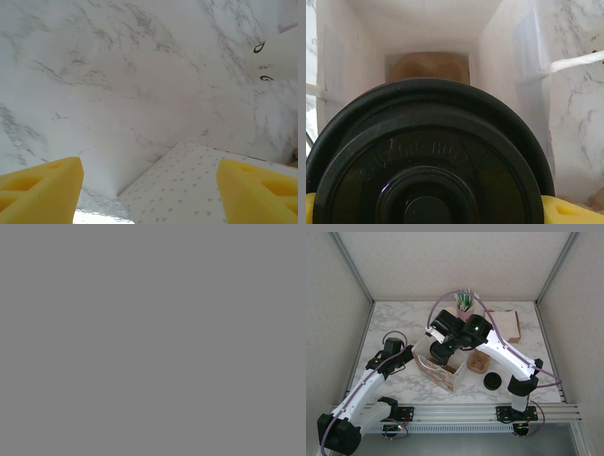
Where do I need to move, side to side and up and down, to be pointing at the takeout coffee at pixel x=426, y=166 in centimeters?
0.0 centimeters to the left and 2.3 centimeters up, roughly.
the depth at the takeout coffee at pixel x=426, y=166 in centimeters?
I'd estimate 7.8 centimeters.
